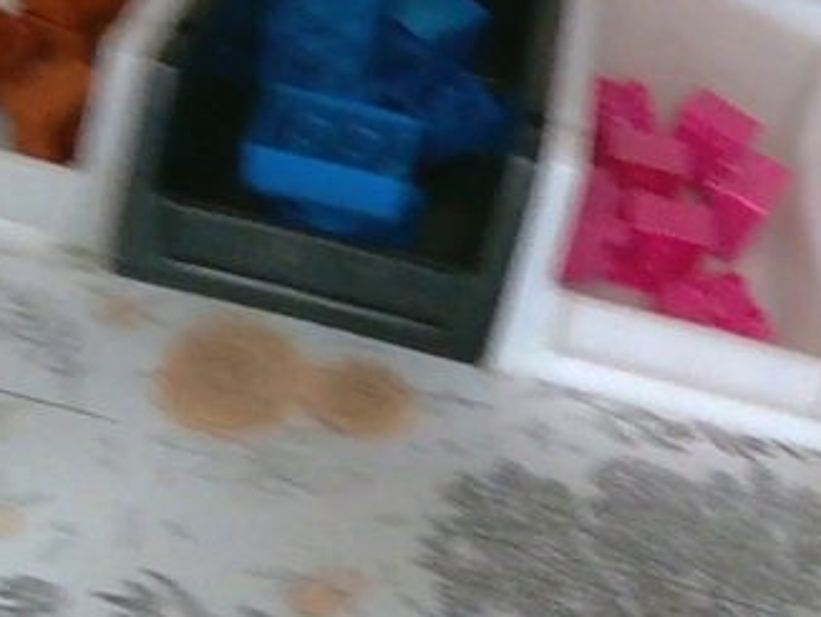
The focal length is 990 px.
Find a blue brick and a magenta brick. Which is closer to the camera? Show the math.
Blue brick: pixel (331, 152), depth ≈ 31.2 cm
Magenta brick: pixel (711, 124), depth ≈ 39.3 cm
Comparison: 31.2 < 39.3
Closer to the camera: blue brick
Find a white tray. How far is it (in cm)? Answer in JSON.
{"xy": [656, 13], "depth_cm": 39.4}
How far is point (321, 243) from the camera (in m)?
0.298
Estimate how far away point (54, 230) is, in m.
0.292
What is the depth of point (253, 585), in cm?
27.3
